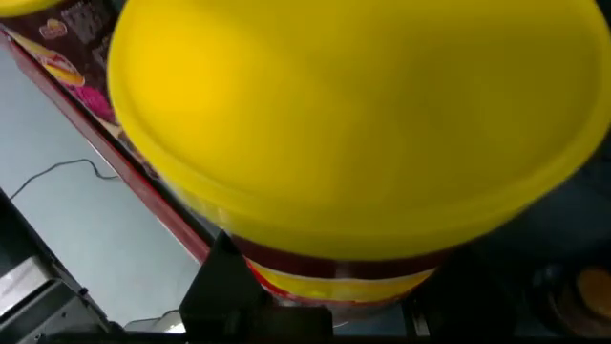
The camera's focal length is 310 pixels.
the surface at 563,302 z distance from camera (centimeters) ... 21.5
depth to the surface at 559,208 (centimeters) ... 30.2
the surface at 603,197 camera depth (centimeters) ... 30.4
